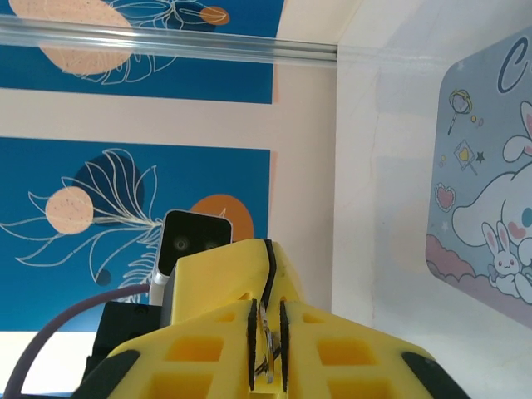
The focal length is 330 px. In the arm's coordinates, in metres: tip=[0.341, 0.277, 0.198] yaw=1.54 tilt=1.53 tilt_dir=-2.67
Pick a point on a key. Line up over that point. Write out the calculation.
Key: pixel (269, 357)
Spot straight below the gripper: (269, 316)
Gap right in the picture ≈ -0.013 m
Gap up in the picture ≈ -0.009 m
Picture right, in the arm's axes = (cos(yaw), sin(yaw)) = (cos(1.54), sin(1.54)) = (0.031, 1.000)
Picture up, in the arm's axes = (-sin(yaw), cos(yaw)) = (-1.000, 0.031)
Move = gap right × picture right + gap up × picture up = -0.013 × (0.031, 1.000) + (-0.009) × (-1.000, 0.031) = (0.009, -0.013) m
Target = tip + move = (0.341, 0.277) + (0.009, -0.013) = (0.350, 0.264) m
Length of the move = √(0.009² + (-0.013)²) = 0.016 m
Already lined up (within 0.02 m)? 0.016 < 0.02, so yes
